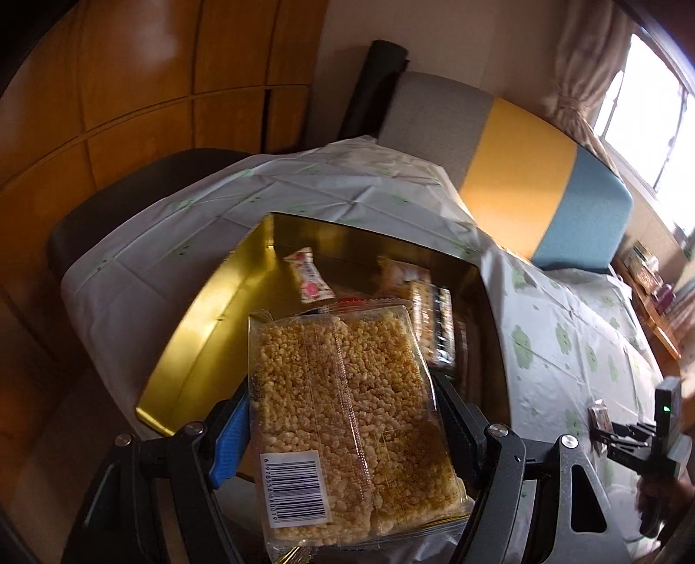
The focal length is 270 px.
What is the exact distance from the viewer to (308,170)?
542 millimetres

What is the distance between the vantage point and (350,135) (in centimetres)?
100.4

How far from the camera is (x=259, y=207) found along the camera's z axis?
0.413 m

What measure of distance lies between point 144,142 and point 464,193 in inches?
43.65

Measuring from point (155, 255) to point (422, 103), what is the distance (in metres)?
1.008

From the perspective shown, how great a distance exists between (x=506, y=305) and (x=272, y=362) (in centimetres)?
35.5

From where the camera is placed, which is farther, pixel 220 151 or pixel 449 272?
pixel 220 151

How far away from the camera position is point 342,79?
3.287 feet

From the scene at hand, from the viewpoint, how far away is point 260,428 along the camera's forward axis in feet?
0.274

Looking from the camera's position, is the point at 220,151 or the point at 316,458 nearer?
the point at 316,458

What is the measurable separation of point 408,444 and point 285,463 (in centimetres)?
4.3

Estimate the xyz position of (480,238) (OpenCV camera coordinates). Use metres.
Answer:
(0.265, -0.126, 0.468)

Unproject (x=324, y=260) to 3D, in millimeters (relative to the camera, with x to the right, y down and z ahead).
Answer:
(-27, -54, 342)

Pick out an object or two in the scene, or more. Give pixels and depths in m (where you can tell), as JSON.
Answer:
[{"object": "gold-lined box", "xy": [204, 330], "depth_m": 0.230}, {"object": "clear-wrapped puffed-rice cake", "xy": [348, 417]}]

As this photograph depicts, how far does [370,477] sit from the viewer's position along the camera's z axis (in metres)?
0.074

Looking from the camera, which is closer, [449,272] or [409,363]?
[409,363]

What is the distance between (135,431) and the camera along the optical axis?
6.51 inches

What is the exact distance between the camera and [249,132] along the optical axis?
908 mm
